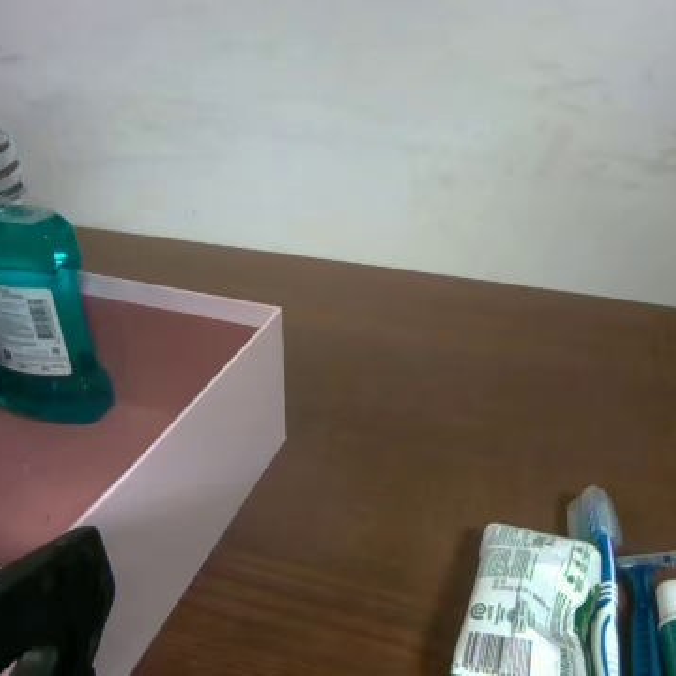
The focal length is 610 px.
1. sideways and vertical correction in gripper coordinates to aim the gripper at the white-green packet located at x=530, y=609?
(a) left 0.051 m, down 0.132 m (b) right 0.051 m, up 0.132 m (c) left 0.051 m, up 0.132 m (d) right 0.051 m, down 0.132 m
(d)
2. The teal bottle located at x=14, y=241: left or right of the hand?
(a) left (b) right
(a)
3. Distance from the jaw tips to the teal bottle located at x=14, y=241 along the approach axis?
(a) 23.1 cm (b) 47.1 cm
(a)
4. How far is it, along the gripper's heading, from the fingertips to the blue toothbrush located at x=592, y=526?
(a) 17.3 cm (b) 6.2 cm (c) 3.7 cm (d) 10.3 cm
(a)
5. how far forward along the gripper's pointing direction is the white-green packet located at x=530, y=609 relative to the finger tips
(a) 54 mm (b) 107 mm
(b)
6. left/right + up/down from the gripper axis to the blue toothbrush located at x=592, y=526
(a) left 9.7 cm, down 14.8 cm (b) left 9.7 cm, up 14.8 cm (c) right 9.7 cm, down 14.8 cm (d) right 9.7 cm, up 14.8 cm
(c)
